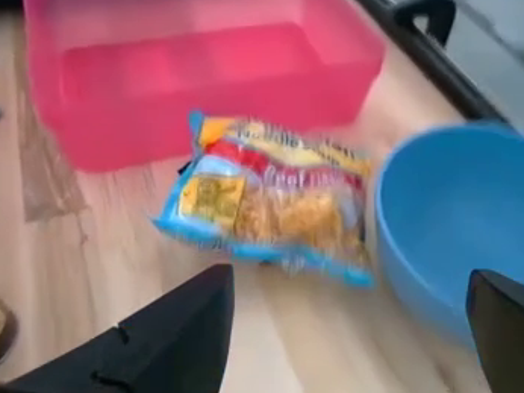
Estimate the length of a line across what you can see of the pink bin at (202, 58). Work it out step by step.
Real size ≈ 25.3 cm
Edges: (29, 76), (384, 44)
Size in the image = √((384 - 29)² + (76 - 44)²) = 356 px
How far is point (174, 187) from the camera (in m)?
0.302
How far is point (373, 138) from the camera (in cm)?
41.5
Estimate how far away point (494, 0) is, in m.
2.594
